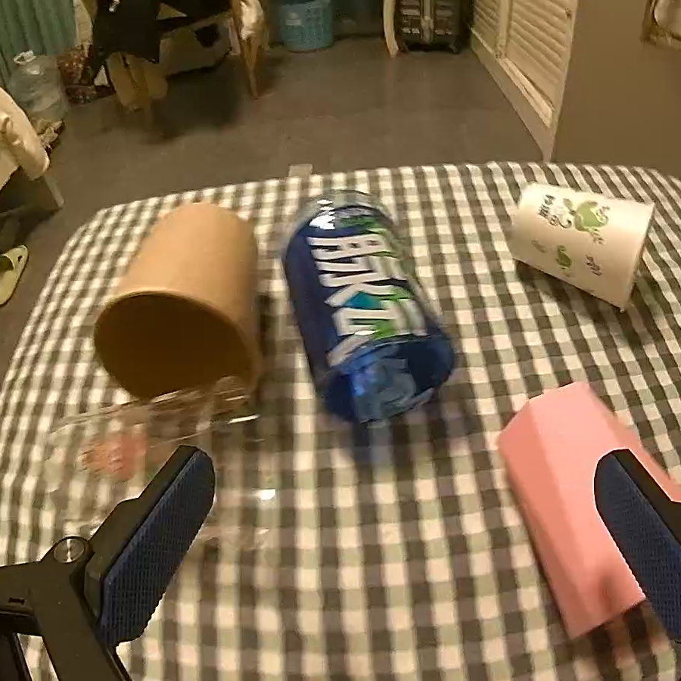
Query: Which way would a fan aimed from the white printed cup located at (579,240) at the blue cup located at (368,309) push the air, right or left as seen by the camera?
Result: Left
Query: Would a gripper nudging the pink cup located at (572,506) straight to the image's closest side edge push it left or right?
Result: Right
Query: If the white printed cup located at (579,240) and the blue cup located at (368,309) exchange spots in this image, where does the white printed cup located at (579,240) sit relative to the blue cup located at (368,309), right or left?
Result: Left
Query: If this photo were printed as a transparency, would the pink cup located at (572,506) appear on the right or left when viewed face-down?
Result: Left
